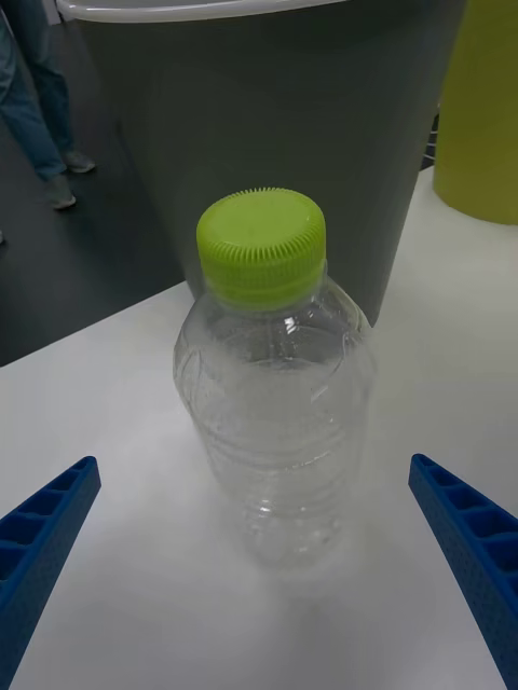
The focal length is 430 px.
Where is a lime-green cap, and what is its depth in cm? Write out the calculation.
Position in the image: (254, 248)
Opposite edges: (199, 249), (325, 249)
Apparent size = 325 - 199 = 126 px
Actual size ~ 3.0 cm
Depth = focal length * actual size / apparent size = 430 * 3.0 / 126 = 10.2 cm
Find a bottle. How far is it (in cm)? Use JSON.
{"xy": [277, 380], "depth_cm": 11.5}
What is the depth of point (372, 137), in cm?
19.7
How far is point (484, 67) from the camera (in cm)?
34.4
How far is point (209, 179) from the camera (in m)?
0.208
